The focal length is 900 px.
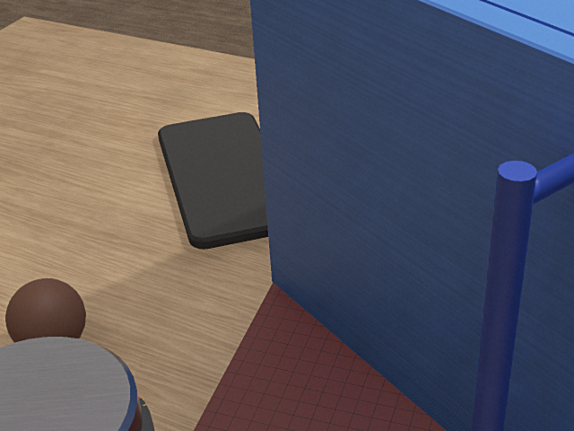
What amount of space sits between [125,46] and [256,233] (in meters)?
0.308

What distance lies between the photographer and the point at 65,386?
295mm

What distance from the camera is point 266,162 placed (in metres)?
0.450

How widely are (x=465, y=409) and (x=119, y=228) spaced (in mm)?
255

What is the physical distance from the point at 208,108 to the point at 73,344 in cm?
38.2

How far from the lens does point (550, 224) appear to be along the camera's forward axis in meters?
0.302

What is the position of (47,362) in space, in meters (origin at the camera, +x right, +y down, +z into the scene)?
(-0.081, 0.050, 0.304)

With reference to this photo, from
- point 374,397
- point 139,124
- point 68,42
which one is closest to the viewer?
point 374,397

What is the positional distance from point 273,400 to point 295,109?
0.138 metres

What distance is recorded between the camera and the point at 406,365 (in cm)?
41.3

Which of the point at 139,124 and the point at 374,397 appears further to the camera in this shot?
the point at 139,124

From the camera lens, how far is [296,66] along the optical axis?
0.393 m

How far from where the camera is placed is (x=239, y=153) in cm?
60.2

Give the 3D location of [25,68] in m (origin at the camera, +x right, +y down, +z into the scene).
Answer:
(-0.216, -0.121, 0.744)

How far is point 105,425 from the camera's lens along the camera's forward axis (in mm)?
280

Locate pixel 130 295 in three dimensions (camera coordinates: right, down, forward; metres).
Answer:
(-0.087, 0.045, 0.500)

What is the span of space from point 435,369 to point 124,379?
15.5 cm

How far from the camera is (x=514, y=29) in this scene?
28.7 centimetres

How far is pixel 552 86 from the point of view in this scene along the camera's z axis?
10.94 inches

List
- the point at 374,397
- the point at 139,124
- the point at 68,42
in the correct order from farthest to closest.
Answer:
1. the point at 68,42
2. the point at 139,124
3. the point at 374,397

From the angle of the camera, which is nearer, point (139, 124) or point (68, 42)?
point (139, 124)

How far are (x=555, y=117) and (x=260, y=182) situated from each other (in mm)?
307
